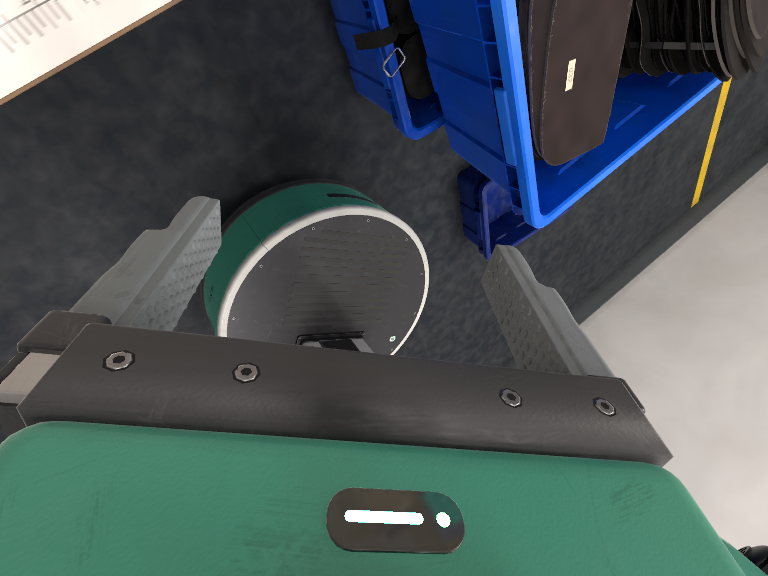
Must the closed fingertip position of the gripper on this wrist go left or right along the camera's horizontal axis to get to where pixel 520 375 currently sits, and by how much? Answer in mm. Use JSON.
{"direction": "right", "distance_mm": 38}

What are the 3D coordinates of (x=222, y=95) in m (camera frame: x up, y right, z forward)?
(0.422, -0.354, 0.867)

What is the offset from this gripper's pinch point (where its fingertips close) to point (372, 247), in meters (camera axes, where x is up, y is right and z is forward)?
(0.079, -0.018, 0.787)

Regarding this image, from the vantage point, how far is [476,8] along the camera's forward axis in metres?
0.459

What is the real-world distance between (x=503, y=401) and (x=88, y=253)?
3.500 feet

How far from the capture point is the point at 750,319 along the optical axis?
6.456 ft

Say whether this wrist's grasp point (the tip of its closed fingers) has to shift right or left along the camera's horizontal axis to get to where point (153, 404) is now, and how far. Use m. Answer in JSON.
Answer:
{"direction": "left", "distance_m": 0.027}

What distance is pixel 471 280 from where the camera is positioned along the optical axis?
5.513 ft

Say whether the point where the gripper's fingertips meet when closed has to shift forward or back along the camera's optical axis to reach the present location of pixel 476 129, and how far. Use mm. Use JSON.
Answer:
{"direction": "forward", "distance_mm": 534}

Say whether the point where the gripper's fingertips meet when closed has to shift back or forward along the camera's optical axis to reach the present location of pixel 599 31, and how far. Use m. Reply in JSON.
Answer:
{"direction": "forward", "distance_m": 0.373}

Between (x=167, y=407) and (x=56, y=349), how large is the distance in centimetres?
3.5

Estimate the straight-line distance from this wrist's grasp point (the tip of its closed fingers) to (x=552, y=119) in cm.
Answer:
53.5

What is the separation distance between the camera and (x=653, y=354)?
2024mm

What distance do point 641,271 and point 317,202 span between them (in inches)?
87.13

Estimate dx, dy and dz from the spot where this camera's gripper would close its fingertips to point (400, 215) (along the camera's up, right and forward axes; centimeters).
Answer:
(22.0, 6.3, 113.5)

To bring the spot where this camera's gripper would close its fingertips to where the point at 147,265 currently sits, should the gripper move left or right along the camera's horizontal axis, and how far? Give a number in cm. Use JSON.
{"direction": "left", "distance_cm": 5.5}

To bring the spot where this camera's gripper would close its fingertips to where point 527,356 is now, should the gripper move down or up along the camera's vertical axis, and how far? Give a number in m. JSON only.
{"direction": "down", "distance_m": 0.041}

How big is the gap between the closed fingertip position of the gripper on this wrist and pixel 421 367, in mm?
92

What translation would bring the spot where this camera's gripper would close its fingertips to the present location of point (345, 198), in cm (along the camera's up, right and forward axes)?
(19.0, -8.0, 75.7)

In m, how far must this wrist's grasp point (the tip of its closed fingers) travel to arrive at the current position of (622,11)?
0.620
